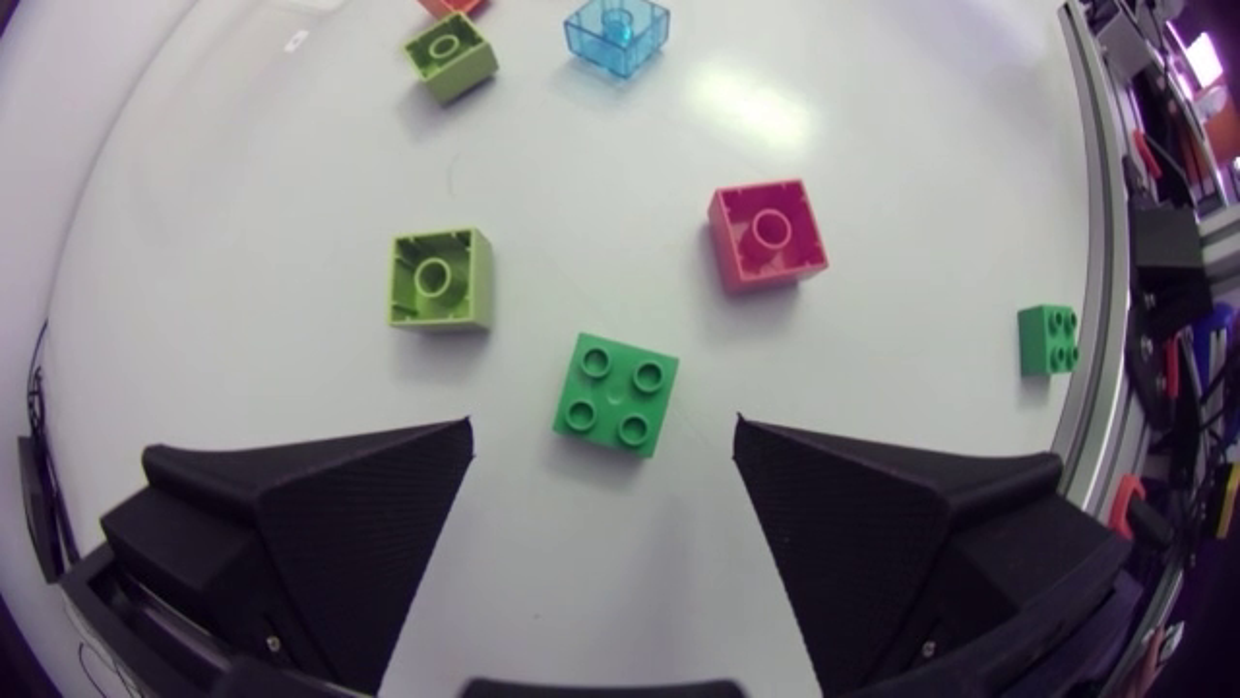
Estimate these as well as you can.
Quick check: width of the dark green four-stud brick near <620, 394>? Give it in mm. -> ~31 mm
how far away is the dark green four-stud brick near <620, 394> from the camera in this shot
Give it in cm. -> ~12.9 cm
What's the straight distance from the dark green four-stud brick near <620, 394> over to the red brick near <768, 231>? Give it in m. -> ~0.072 m
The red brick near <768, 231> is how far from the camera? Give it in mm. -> ~137 mm
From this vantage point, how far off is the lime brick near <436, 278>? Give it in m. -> ~0.144 m
